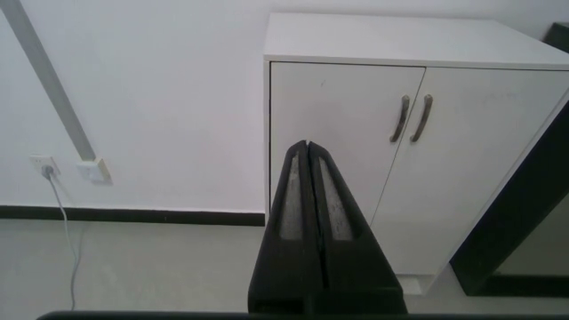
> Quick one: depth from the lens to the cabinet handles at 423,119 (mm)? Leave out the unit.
470
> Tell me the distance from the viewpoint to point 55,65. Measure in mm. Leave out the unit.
681
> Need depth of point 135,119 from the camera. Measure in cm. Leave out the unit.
77.3
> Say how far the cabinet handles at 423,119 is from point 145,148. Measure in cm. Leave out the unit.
72.2
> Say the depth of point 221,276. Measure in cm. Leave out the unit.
91.0
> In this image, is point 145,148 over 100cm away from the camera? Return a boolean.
false
